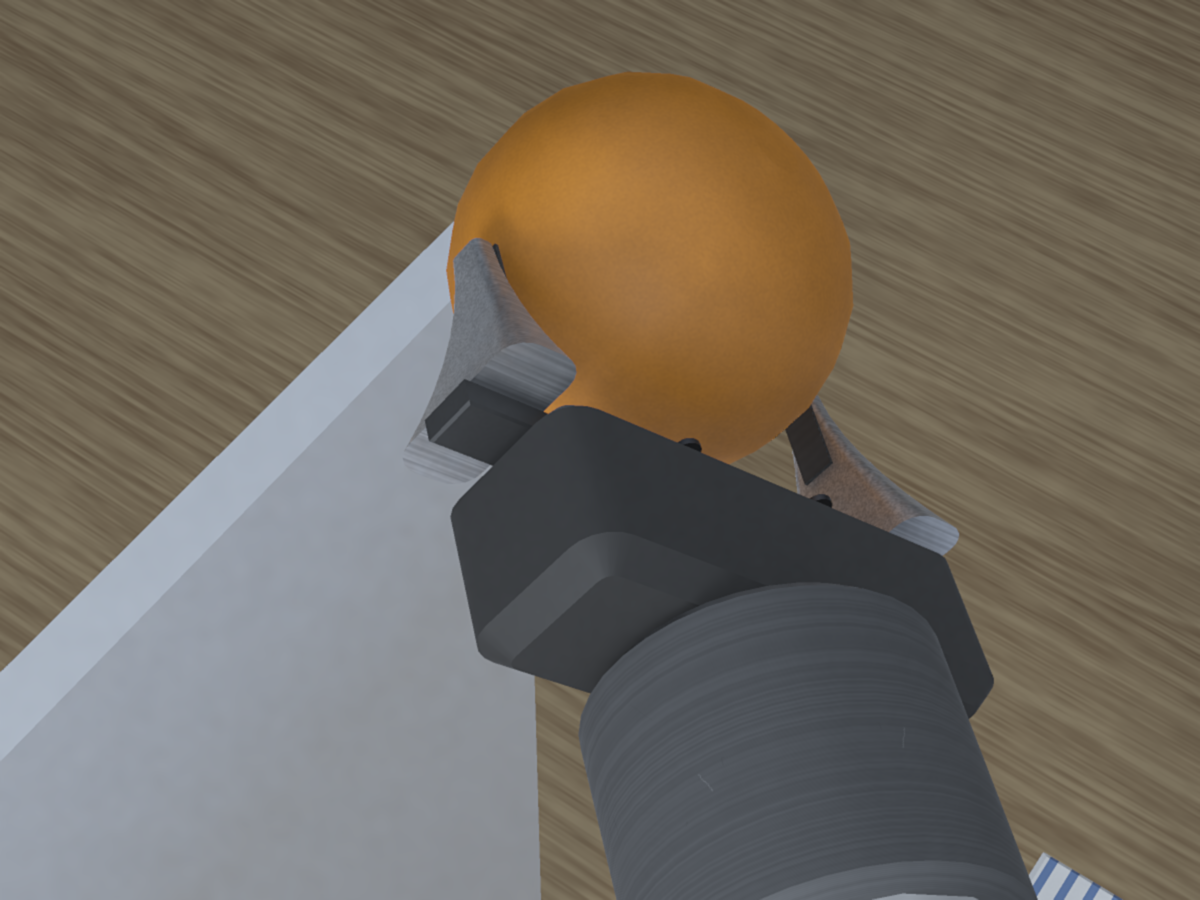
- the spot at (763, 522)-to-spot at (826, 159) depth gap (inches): 56
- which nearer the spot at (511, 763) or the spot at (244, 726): spot at (244, 726)
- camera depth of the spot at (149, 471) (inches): 63
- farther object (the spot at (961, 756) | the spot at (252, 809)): spot at (252, 809)
